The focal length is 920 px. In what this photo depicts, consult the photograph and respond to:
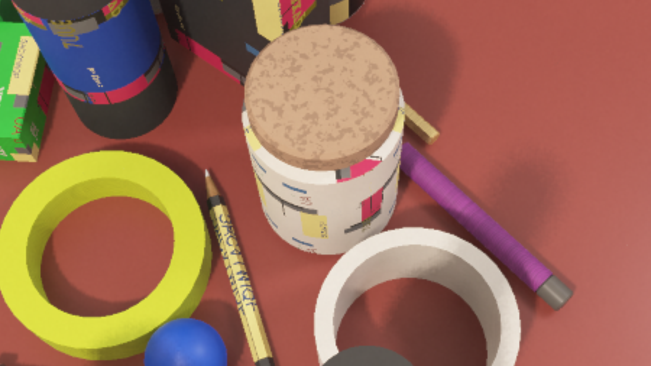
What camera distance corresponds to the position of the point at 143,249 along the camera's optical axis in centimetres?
48.8

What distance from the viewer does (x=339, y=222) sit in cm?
43.9

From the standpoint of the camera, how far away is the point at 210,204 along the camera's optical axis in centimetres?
49.0

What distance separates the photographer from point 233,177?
19.86 inches

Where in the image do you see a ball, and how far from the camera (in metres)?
(185, 359), 0.423 metres

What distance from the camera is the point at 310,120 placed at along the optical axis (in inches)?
15.29

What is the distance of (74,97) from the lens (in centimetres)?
48.3

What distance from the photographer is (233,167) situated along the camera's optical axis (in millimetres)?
507

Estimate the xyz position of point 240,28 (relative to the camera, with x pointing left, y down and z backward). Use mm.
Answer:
(43, -78, -466)

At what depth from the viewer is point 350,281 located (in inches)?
17.25
